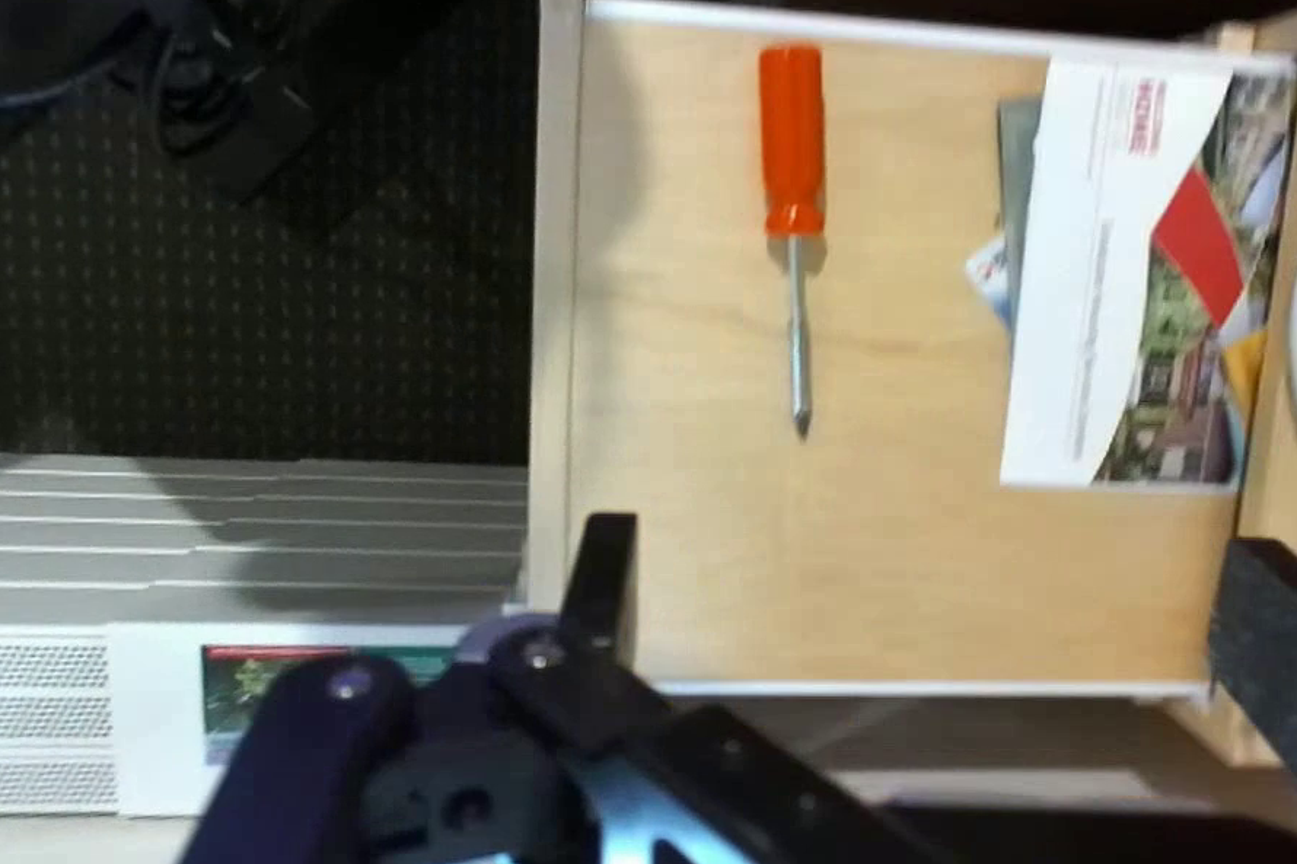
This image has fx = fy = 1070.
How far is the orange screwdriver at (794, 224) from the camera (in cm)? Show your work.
Physical size: about 19.0 cm
Opposite edges: (789, 45), (801, 437)
Apparent size = sqrt((801 - 789)^2 + (437 - 45)^2) = 392 px
Distance = focal length * physical size / apparent size = 1070 * 19.0 / 392 = 51.9 cm
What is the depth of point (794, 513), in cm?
55.8
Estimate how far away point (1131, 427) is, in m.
0.574
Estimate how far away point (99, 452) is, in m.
1.199
